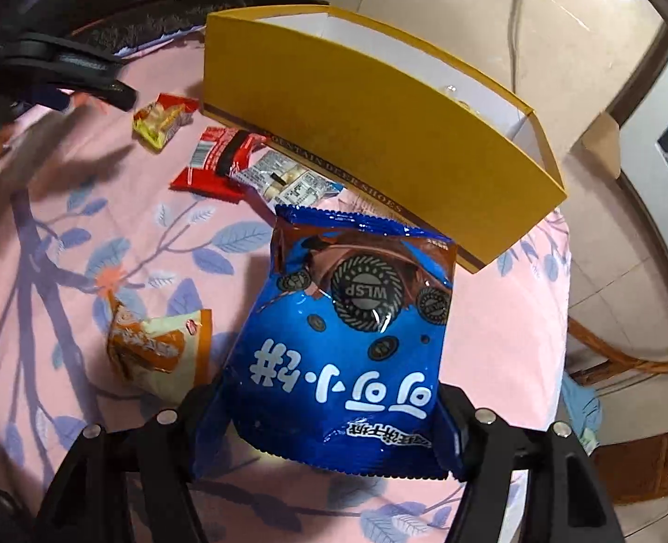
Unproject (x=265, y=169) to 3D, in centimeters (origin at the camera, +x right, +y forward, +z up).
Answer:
(-5.1, 20.3, 7.7)

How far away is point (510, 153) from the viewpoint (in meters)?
0.149

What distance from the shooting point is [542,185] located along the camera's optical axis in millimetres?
149

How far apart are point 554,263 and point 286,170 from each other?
1.170 feet

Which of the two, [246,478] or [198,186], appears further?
[198,186]

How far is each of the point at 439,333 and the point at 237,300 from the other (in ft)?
0.416

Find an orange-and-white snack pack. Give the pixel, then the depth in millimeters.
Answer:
(158, 349), 127 millimeters

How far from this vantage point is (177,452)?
5.7 centimetres

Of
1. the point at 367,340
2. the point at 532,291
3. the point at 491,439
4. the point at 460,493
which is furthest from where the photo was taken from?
the point at 532,291

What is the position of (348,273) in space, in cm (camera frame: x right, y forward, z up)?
(0.5, 10.8, -0.1)

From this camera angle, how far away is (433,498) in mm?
140

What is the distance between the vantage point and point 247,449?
0.438 feet

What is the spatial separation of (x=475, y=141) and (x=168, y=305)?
0.736 feet

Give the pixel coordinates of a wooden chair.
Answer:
(635, 364)

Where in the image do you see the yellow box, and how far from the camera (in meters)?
[377,135], 0.193 meters

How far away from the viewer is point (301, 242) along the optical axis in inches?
4.69

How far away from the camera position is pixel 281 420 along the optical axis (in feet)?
0.268

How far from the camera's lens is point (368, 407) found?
0.082 meters

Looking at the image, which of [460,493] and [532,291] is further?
[532,291]

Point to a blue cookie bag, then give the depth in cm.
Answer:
(354, 335), 9.5 cm

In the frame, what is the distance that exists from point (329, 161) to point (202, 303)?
15.4cm
